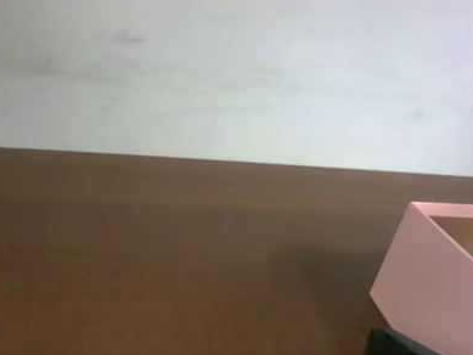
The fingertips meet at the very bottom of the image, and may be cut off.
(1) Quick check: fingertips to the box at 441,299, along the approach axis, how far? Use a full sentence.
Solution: In the pointing direction, the distance still to close between the jaws and the box at 441,299 is 6.3 inches.
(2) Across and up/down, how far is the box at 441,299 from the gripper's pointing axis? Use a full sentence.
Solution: In the gripper's frame, pointing the fingers straight at the box at 441,299 calls for a shift of 7.6 inches to the right and 4.5 inches down.
